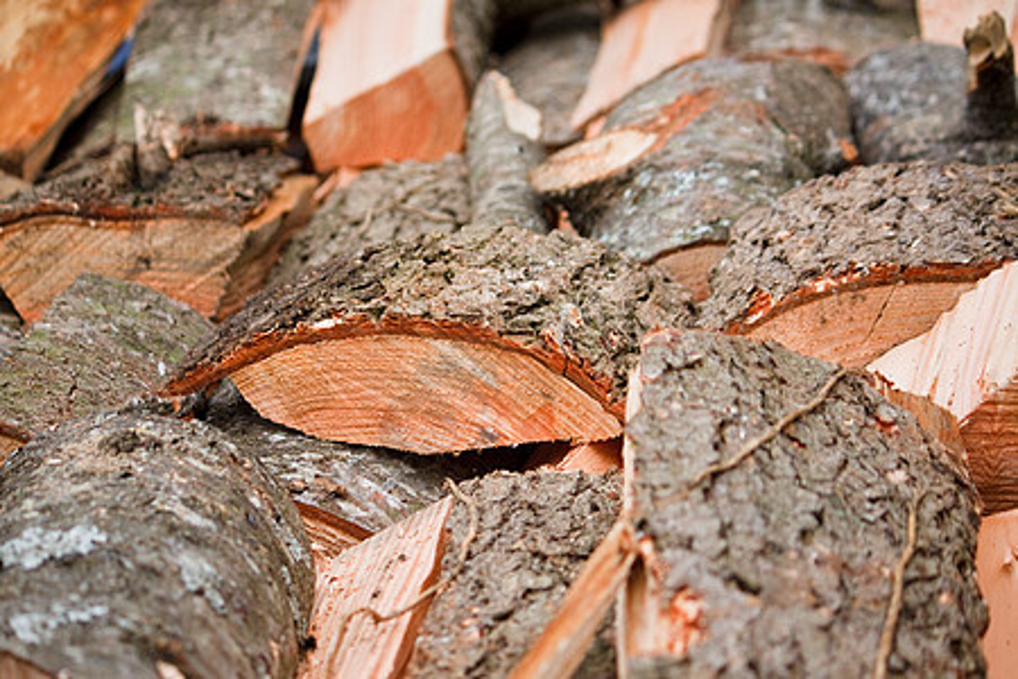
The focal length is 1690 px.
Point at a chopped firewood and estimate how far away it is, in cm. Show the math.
Position in the image: (446, 342)
Opposite edges: (179, 370), (686, 320)
Apparent size = √((686 - 179)² + (370 - 320)²) = 509 px
Physical size ≈ 20.0 cm
Distance = focal length × physical size / apparent size = 1690 × 20.0 / 509 = 66.4 cm
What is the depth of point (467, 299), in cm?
65.3
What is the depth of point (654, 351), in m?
0.583
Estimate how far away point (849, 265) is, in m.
0.653
